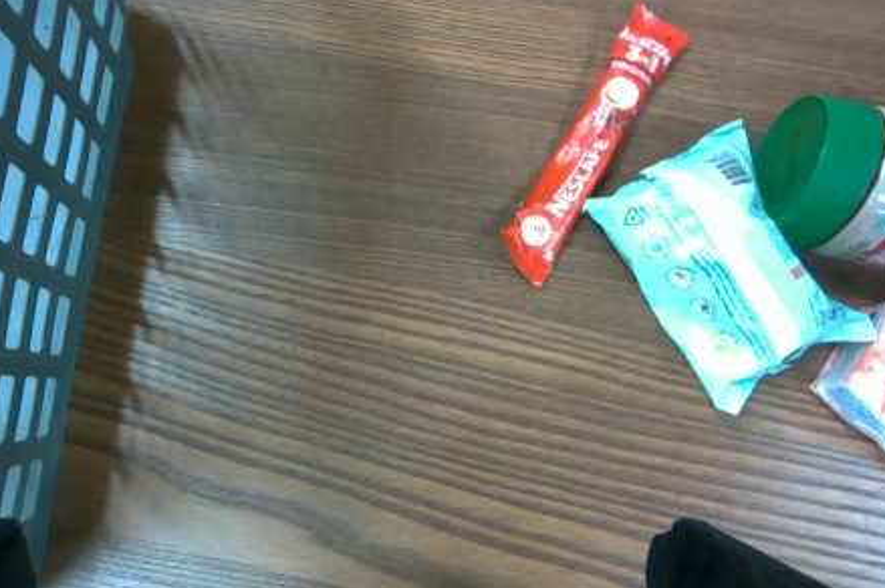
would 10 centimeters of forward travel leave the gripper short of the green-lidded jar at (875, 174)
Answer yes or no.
yes
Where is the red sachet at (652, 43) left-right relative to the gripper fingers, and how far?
Probably 15.5 centimeters right.
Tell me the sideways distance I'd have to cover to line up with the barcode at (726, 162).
Something like 17.5 centimeters right.
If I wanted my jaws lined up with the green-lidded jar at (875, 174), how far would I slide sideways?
Just about 21.6 centimeters right.
